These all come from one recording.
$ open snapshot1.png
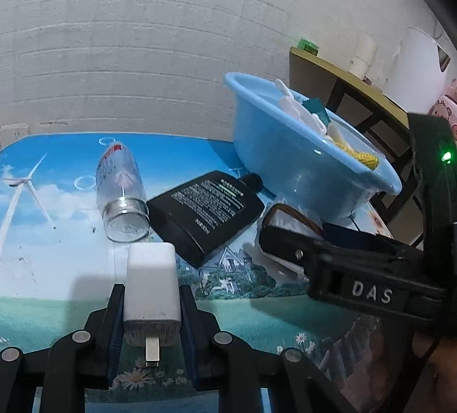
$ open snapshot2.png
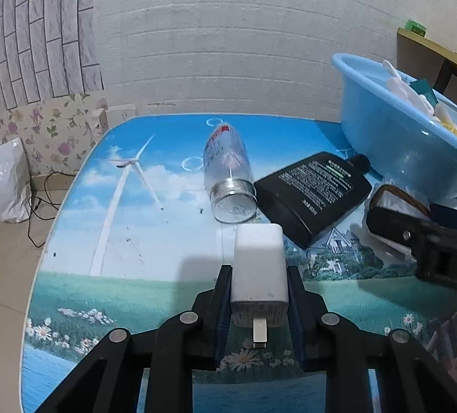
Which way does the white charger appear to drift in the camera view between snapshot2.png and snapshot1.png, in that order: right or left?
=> Left.
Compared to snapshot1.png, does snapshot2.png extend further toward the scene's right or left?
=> Left.
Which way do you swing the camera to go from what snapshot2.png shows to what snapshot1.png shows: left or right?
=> Right.
